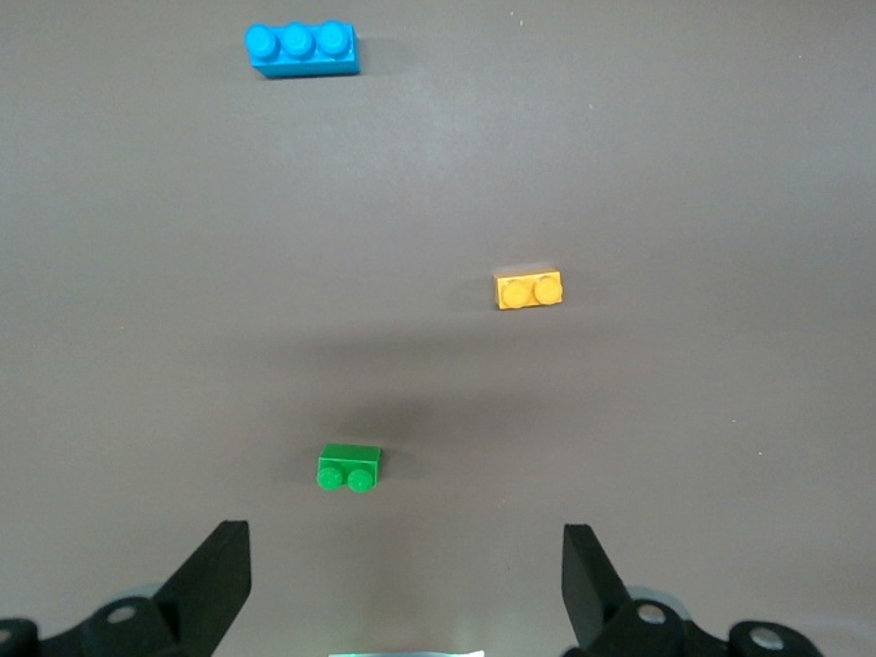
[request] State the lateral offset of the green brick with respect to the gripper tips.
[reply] 8.7 cm left
